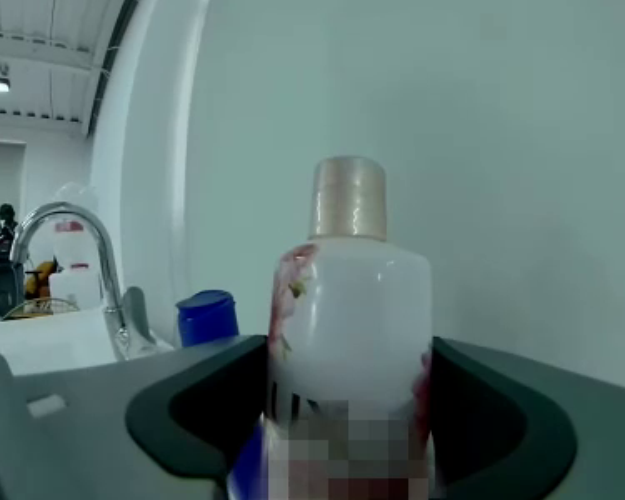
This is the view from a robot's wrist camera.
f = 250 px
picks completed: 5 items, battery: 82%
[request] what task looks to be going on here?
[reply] gripping or moving a bottle
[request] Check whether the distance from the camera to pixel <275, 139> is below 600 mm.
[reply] yes
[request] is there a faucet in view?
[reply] Yes, there's a curved chrome faucet on the left.
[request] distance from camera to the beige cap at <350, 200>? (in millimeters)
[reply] 84
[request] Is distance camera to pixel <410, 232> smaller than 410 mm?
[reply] yes
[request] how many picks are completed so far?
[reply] 5 items have been picked so far.
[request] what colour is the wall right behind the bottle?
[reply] pale green
